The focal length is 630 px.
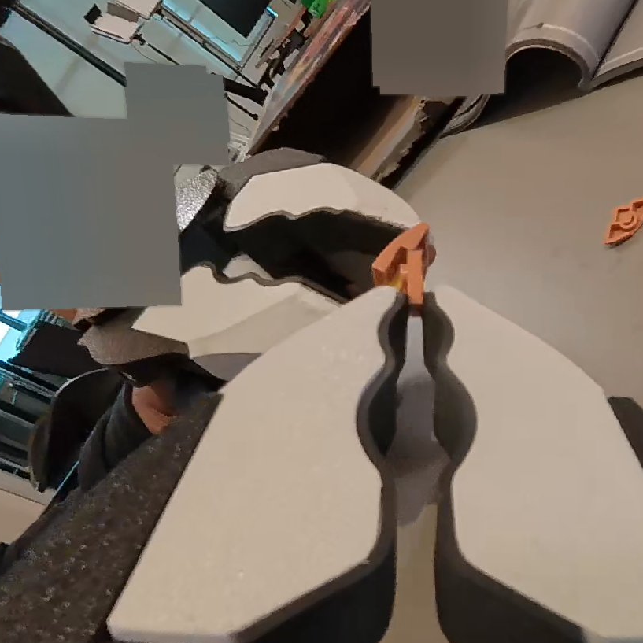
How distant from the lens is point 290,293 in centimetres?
16.3

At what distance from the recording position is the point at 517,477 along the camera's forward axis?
78mm

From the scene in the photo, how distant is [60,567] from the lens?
7.4 cm

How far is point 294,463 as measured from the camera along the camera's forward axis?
84 mm

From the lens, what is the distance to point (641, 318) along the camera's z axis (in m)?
0.184
